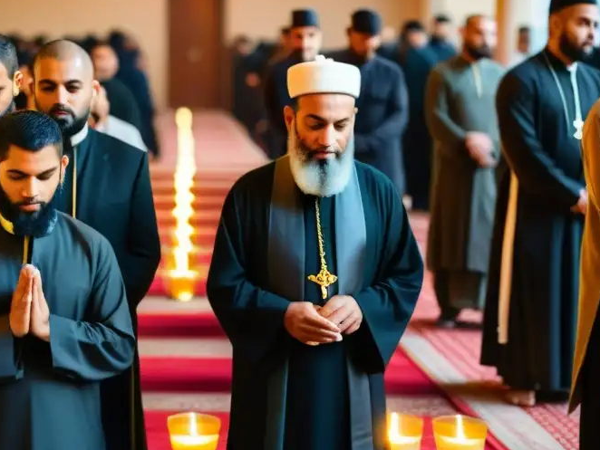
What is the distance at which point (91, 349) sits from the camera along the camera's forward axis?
3138 mm

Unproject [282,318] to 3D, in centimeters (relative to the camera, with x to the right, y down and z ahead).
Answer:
(-5, 26, 347)

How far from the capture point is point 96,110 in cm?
530

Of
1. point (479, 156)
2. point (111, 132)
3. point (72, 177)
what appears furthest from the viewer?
point (479, 156)

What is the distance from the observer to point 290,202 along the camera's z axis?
142 inches

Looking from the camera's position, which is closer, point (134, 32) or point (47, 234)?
point (47, 234)

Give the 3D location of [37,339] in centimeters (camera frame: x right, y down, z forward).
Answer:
(-67, 29, 315)

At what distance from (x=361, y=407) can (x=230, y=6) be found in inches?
753

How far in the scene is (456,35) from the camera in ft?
43.5

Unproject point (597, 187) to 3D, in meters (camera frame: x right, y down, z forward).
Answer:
(1.09, -0.14, 4.57)

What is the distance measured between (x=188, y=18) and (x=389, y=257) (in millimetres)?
19542

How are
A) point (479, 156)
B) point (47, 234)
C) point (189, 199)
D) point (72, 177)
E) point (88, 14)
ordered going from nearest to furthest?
point (47, 234) < point (72, 177) < point (479, 156) < point (189, 199) < point (88, 14)

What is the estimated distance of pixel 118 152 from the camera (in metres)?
3.90

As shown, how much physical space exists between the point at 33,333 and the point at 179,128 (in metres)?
16.6

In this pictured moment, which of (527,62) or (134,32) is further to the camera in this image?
(134,32)

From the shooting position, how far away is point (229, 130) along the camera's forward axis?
18876 millimetres

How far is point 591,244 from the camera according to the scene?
4.77 m

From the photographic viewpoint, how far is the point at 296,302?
3477mm

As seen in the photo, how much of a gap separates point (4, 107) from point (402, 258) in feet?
4.23

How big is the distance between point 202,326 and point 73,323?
13.5 ft

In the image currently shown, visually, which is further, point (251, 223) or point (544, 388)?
point (544, 388)

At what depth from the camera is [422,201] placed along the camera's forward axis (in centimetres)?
1225

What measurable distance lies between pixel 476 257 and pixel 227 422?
2.34 m
